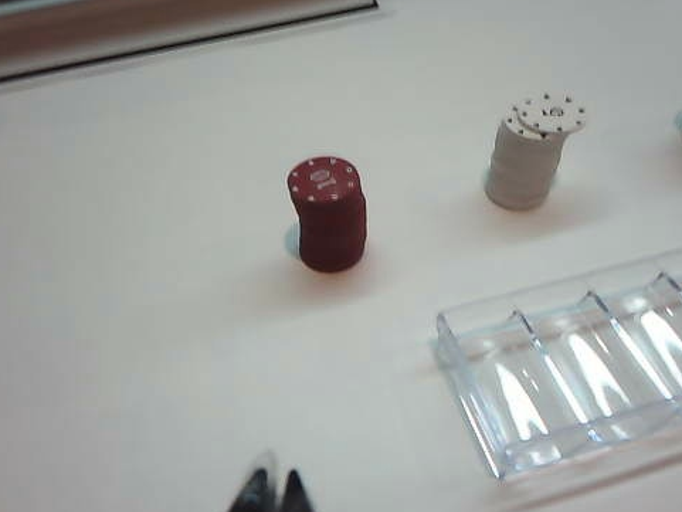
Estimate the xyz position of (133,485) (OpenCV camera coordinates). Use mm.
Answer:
(-91, 101, 288)

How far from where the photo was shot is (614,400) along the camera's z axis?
0.298 metres

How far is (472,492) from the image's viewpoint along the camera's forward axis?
273 millimetres

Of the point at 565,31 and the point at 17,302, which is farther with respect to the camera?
the point at 565,31

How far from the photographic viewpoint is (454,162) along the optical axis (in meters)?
0.429

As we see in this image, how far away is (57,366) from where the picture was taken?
1.105 feet

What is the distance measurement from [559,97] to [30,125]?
389 mm

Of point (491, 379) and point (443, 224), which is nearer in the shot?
point (491, 379)

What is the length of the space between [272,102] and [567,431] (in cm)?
32.3

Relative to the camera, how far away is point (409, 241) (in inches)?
15.00

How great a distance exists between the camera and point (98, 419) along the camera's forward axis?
1.026ft

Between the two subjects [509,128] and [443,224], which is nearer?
[509,128]

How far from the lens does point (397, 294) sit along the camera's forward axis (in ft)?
1.159

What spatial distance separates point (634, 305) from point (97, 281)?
297 millimetres

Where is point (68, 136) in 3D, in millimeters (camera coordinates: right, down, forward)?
(-205, -90, 483)

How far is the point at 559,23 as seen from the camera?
1.785 ft

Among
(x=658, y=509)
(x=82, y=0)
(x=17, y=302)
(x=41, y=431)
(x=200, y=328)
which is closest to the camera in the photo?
(x=658, y=509)

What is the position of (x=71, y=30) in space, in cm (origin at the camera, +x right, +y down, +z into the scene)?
(-25.4, -21.3, 60.3)

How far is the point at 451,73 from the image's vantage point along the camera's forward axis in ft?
1.652

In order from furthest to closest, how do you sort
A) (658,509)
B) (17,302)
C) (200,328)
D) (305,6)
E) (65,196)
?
(305,6), (65,196), (17,302), (200,328), (658,509)

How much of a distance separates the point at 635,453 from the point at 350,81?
34.0 centimetres

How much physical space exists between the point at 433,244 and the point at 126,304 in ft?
0.586

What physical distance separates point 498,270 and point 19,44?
0.492 m
